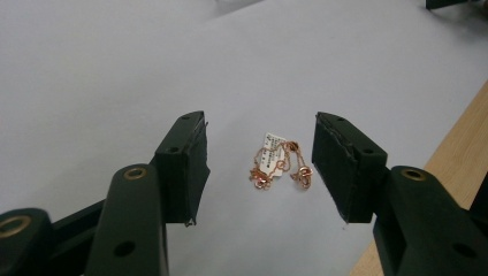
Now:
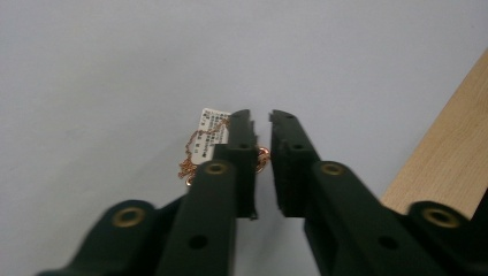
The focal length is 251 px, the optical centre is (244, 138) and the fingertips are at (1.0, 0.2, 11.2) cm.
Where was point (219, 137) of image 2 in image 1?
[278, 154]
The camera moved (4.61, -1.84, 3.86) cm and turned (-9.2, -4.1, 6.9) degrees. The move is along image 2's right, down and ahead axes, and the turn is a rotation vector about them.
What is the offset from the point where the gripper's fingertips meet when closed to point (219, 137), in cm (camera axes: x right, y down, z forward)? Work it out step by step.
Same point in image 1: (278, 154)
Lens distortion: small
With the camera's turn undone = (278, 154) rotated by (9.2, 4.1, -6.9) degrees = (296, 108)
Parallax in x = 296 - 219 = 77 px
Pixels from centre = 296 - 244 = 52 px
Depth = (focal length * move right - pixels from centre * move ahead) / parallax = (251 * 4.61 - 52 * 3.86) / 77 = (1157.11 - 200.72) / 77 = 956.39 / 77 = 12.4 cm
Right of the camera = (x - centre x) * depth / focal length = (219 - 244) * 12.4 / 251 = -1.2 cm
Down from the camera = (y - centre y) * depth / focal length = (137 - 138) * 12.4 / 251 = 0.0 cm
From the fingertips = (right, down, depth) - fingertips = (-1.2, 0.0, 12.4) - (1.0, 0.2, 11.2) = (-2.2, -0.2, 1.2) cm
Between the fingers? maybe
